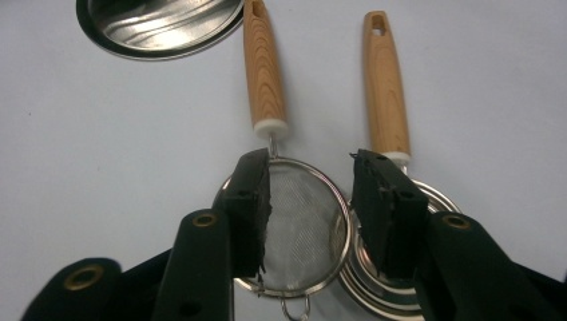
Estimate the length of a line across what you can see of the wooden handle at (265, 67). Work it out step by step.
True span ≈ 2.0 cm
Edge pixels: (247, 70), (279, 66)
Span in pixels = sqrt((279 - 247)^2 + (70 - 66)^2) = 32 px
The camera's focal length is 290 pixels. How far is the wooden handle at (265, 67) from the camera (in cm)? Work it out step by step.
Depth = focal length * true span / span in pixels = 290 * 2.0 / 32 = 18.1 cm
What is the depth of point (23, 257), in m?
0.16
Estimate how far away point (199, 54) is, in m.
0.21
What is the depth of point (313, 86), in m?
0.20
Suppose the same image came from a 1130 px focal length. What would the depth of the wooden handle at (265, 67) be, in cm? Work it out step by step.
Depth = focal length * true span / span in pixels = 1130 * 2.0 / 32 = 70.6 cm
